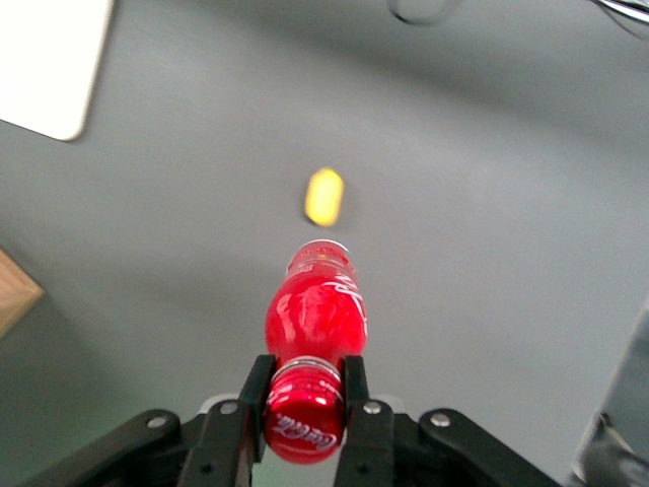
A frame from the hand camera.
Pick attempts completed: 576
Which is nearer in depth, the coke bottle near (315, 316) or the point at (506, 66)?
coke bottle near (315, 316)
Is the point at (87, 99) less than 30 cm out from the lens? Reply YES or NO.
NO
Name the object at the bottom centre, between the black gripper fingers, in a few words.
A red Coca-Cola bottle
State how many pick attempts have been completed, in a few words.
576 pick attempts
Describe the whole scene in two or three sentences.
A black gripper holds a red Coca-Cola bottle above a plain grey surface, with a small yellow rounded object just beyond it. A white flat object with a rounded corner is at the upper left, and a piece of something wooden-looking pokes in at the left edge. Parts of a cable or wire show along the top.
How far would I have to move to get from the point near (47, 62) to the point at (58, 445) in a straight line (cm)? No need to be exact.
68
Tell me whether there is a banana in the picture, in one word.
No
